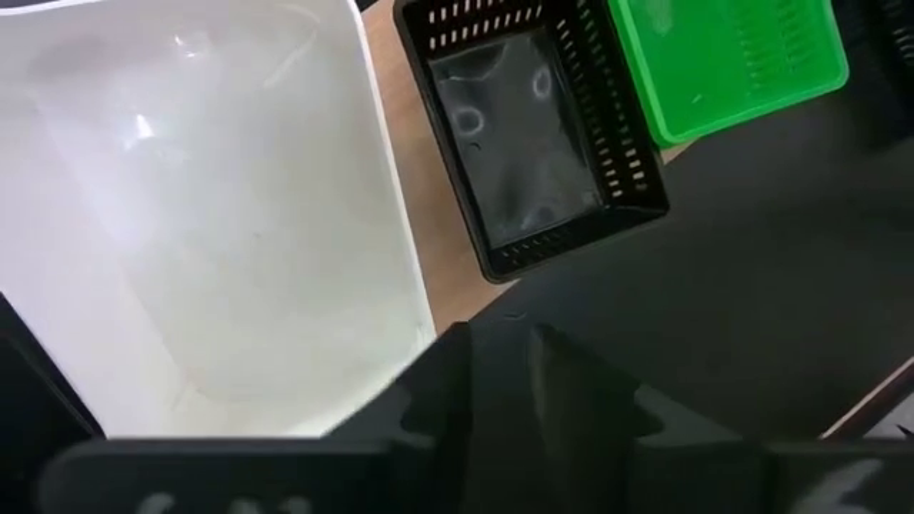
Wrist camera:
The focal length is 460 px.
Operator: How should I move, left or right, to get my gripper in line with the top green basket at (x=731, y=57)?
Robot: Right for the top green basket at (x=731, y=57).
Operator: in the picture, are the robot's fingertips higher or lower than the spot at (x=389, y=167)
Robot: The robot's fingertips are lower in the picture.
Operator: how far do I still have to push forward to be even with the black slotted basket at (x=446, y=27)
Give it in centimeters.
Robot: Roughly 21.0 cm ahead of the tips.
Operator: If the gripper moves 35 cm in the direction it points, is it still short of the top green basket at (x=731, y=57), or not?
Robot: no
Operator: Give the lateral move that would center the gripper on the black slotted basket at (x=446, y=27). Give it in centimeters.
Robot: 2.0 cm left, approximately.
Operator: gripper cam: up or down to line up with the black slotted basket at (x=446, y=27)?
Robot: Up.
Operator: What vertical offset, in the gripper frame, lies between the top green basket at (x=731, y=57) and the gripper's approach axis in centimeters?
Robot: About 7.7 cm up.
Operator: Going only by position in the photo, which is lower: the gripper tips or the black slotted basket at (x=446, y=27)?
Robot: The gripper tips are lower in the photo.
